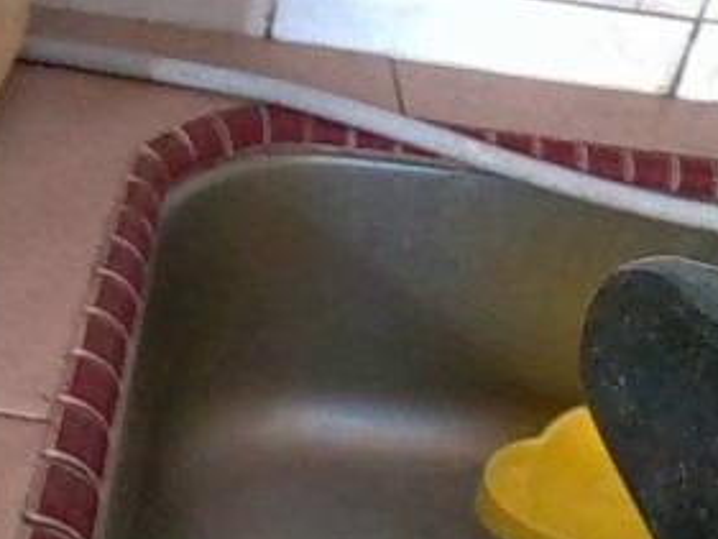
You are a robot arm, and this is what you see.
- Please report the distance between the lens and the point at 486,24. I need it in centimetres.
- 48 centimetres
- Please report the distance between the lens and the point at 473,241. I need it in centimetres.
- 43 centimetres
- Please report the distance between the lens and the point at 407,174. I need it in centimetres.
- 42 centimetres
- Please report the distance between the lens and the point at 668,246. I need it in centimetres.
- 44 centimetres
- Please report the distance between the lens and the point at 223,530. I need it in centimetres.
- 43 centimetres
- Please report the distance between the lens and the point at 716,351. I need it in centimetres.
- 9 centimetres
